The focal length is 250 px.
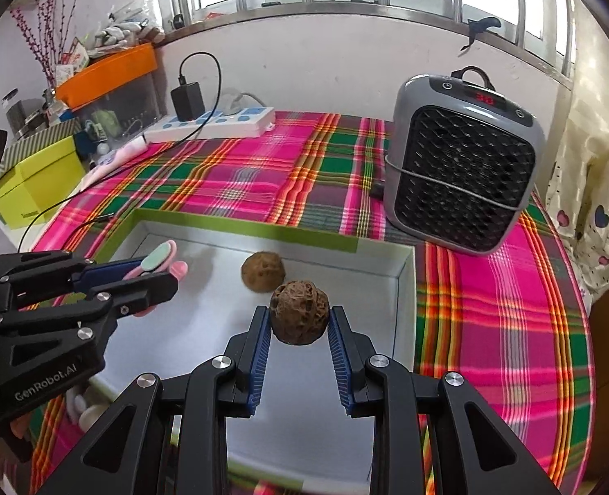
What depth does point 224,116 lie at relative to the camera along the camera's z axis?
1.184ft

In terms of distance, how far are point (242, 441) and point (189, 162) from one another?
1.087 feet

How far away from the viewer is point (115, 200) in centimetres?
27.3

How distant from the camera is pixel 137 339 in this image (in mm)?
150

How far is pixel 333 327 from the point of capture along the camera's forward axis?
0.341 feet

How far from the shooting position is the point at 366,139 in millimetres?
332

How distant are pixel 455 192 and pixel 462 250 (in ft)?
0.184

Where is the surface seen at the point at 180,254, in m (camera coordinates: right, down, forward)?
(-0.108, 0.006, 0.202)

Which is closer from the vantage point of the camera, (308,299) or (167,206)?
(308,299)

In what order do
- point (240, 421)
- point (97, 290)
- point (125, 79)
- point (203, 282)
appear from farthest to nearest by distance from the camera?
1. point (125, 79)
2. point (203, 282)
3. point (240, 421)
4. point (97, 290)

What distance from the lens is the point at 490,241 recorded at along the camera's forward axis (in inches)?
6.18

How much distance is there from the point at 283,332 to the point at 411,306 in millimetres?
72

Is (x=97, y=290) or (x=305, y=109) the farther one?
(x=305, y=109)

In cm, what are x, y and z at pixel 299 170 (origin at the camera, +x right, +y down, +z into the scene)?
(-0.5, -8.8, 27.8)

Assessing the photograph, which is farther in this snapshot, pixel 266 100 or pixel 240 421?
pixel 266 100

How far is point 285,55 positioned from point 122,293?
1.623ft

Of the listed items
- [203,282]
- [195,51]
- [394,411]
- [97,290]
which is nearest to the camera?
[394,411]

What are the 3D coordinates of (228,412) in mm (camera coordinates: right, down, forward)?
(-23, 51, 64)

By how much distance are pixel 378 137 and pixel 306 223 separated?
212 millimetres

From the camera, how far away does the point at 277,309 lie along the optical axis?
0.110 m

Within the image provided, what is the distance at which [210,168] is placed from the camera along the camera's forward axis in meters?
0.291

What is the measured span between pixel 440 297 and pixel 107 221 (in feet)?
1.193

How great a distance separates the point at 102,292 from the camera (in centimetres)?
9.4
